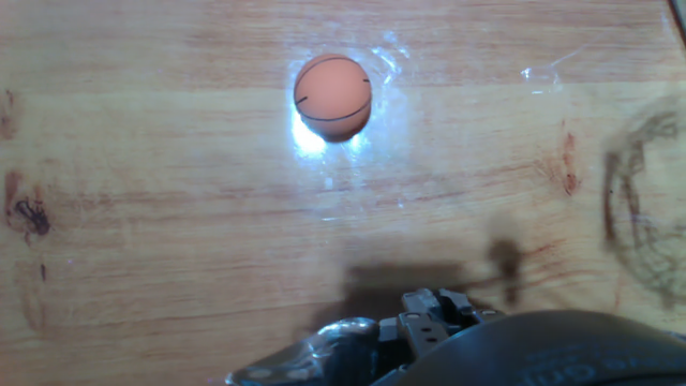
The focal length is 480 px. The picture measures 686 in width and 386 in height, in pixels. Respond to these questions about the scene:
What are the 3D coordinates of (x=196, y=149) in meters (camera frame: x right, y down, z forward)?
(-0.127, -0.039, 0.403)

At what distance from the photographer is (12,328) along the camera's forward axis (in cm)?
40.6

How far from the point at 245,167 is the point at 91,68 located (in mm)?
150

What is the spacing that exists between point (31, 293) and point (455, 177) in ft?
1.200

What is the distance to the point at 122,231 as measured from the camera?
405mm

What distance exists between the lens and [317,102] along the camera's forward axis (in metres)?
0.347

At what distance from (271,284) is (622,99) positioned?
32.9 centimetres

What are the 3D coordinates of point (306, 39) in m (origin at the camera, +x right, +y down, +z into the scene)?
(-0.036, -0.130, 0.401)

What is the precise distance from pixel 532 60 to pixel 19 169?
43.2cm

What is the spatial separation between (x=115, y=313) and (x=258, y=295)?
0.120 m

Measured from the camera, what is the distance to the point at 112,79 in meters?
0.401

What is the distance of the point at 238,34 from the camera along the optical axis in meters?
0.400

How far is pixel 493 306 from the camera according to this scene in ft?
1.333

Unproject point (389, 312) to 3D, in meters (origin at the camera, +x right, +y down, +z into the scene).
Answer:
(0.033, 0.097, 0.407)

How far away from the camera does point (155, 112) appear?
0.402 metres

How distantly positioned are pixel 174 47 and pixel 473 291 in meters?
0.319

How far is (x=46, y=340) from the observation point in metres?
0.406

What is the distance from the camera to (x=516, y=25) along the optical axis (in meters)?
0.400
